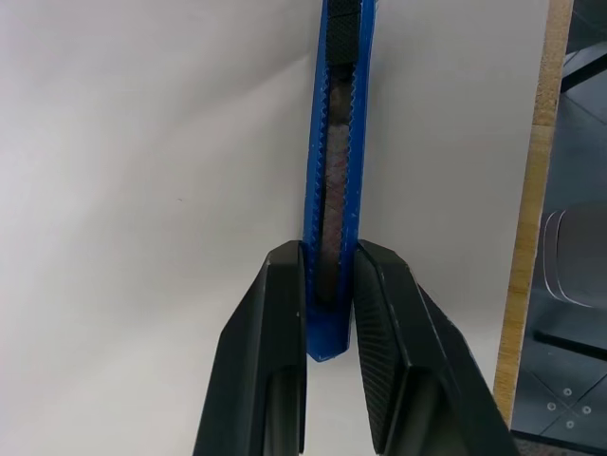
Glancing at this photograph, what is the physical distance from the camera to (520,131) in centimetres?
10.4

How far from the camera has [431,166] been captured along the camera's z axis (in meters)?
0.11

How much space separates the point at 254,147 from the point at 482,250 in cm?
7.3

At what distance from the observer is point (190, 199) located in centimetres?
12.0

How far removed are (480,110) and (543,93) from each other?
0.02 metres

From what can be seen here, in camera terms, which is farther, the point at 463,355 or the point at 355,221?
the point at 355,221

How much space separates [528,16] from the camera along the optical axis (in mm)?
107

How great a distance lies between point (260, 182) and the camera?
0.12m

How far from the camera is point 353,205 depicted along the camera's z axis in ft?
0.30

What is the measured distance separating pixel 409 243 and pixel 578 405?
988 mm

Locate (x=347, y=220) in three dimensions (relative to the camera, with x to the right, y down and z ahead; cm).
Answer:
(1.1, -0.2, 9.2)

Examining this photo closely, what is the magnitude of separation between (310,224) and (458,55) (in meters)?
0.07

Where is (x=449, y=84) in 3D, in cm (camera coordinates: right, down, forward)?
(4.2, -4.3, 10.8)

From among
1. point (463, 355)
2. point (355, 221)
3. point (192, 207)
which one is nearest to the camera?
point (463, 355)

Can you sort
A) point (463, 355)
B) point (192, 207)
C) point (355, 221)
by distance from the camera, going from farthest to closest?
point (192, 207) > point (355, 221) > point (463, 355)

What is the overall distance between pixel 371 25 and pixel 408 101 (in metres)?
0.02

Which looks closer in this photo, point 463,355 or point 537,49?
point 463,355

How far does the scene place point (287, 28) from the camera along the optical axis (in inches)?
4.63

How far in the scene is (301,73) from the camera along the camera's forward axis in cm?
11.5

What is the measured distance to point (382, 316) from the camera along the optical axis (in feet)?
0.22

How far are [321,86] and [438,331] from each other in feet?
0.21

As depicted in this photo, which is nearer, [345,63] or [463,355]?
[463,355]

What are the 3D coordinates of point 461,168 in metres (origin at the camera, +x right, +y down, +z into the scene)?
(0.045, -0.017, 0.106)
